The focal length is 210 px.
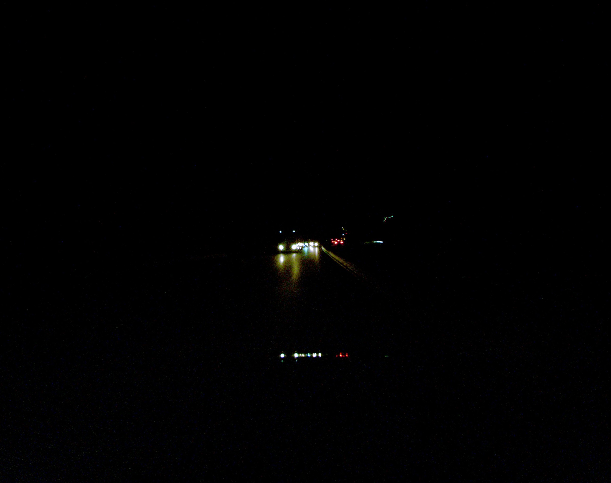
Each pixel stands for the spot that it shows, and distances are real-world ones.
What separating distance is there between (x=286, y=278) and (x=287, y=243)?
70.7ft

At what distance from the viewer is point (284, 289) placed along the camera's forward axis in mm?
7515

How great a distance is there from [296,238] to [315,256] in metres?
9.20

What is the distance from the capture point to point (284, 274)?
1083 centimetres

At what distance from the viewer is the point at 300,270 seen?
40.6ft

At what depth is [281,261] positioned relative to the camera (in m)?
18.0

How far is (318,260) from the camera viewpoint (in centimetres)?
1869

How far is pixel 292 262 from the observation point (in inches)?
666

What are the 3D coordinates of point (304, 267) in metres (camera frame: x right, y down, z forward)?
(-0.11, 1.47, 13.33)

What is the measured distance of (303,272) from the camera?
11280mm

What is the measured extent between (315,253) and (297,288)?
2063 centimetres

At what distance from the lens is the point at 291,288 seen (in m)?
7.56

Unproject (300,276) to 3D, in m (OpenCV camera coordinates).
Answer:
(-0.27, 1.52, 10.18)

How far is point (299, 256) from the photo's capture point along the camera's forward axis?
22.5m

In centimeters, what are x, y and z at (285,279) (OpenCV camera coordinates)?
(-92, 156, 946)

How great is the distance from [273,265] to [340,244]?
37814 mm
